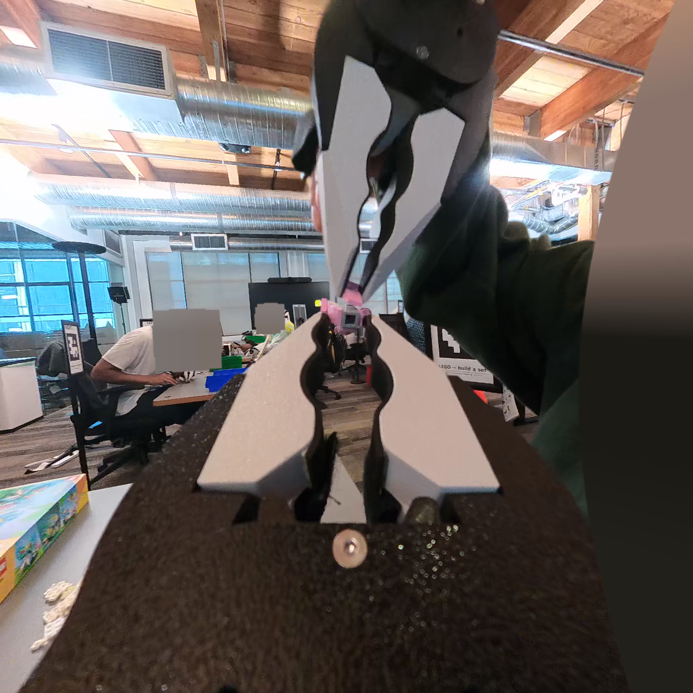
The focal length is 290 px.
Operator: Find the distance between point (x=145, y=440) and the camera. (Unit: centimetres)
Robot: 207.5 cm.
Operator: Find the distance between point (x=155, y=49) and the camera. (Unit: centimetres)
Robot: 189.5 cm.
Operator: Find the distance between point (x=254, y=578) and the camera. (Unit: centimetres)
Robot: 4.6 cm.
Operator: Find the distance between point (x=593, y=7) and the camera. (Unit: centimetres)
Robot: 200.9 cm.
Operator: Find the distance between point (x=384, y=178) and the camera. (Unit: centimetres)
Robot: 17.7 cm.
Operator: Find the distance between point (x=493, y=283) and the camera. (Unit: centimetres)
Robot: 30.1 cm.
